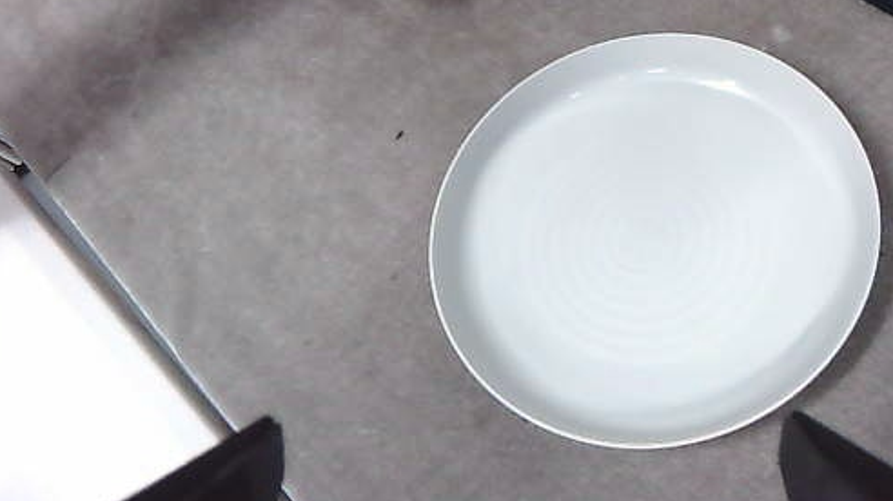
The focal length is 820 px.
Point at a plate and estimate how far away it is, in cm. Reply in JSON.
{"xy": [656, 233], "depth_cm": 35.1}
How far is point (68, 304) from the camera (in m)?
0.432
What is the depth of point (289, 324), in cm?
38.9
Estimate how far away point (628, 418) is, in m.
0.322
